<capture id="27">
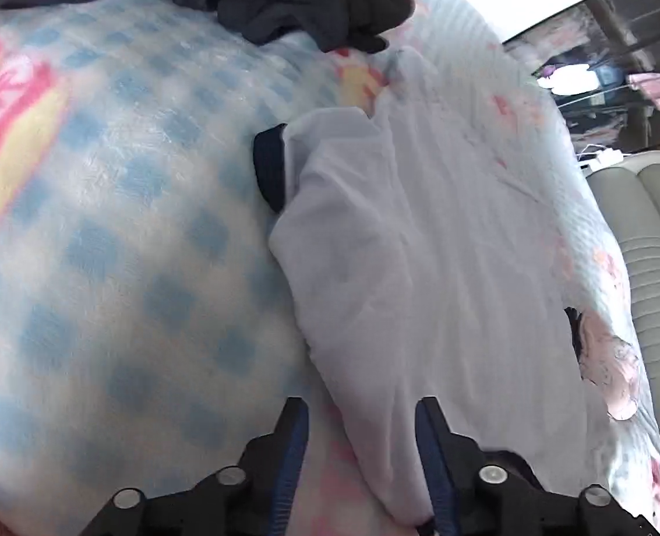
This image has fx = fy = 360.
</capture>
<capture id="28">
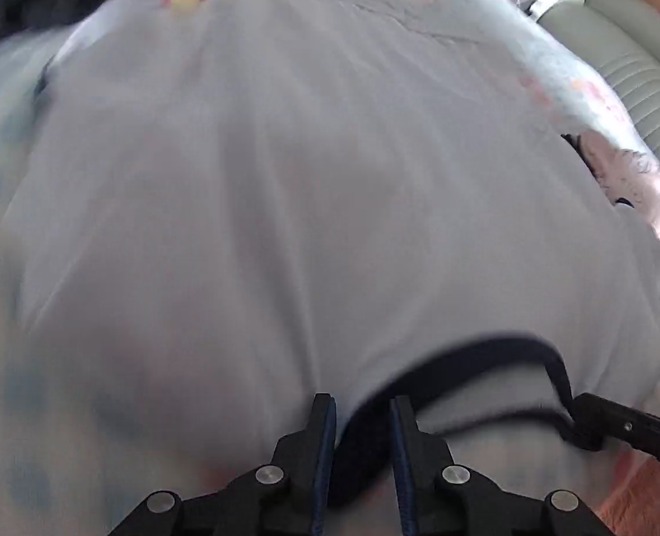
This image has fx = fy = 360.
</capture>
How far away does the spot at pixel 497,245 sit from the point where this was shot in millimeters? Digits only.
175

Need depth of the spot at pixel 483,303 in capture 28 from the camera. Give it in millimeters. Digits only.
153

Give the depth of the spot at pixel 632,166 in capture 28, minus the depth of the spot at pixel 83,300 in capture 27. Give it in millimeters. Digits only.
257

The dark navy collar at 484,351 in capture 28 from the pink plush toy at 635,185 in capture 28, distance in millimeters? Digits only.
408

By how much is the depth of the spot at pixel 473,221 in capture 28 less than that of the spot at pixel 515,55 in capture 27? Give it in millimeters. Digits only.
1437

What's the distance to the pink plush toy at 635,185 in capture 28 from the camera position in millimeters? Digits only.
332

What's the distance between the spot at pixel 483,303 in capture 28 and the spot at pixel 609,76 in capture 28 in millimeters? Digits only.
1196

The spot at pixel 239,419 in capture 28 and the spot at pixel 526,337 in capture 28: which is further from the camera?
spot at pixel 526,337 in capture 28

